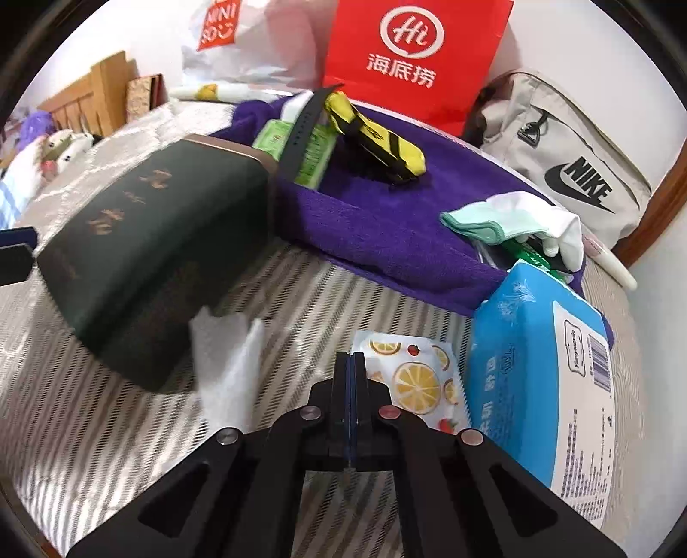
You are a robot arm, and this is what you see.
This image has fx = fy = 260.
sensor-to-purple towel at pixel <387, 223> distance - 138 mm
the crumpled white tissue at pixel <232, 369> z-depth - 101 mm
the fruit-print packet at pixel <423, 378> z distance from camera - 128 mm
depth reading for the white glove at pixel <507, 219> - 165 mm
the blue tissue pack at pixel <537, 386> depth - 79 mm
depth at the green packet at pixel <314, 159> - 169 mm
